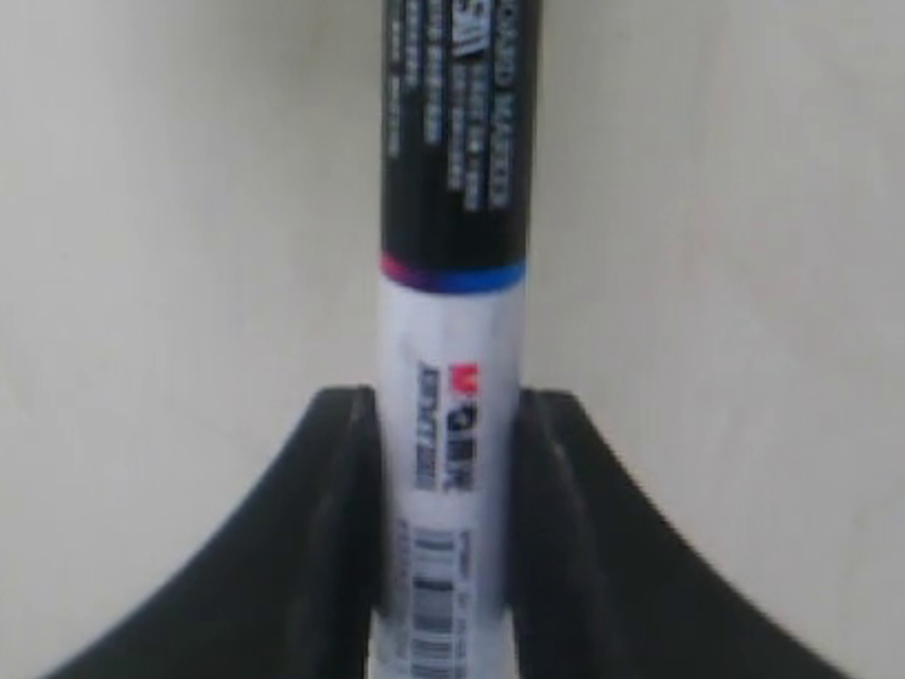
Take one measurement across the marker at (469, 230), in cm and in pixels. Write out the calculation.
Actual size ~ 1.3 cm
Edges: (382, 228), (526, 232)
Size in the image = sqrt((526 - 382)**2 + (232 - 228)**2) = 144 px
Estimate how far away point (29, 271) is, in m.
0.181
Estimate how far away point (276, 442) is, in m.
0.177
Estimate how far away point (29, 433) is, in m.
0.194
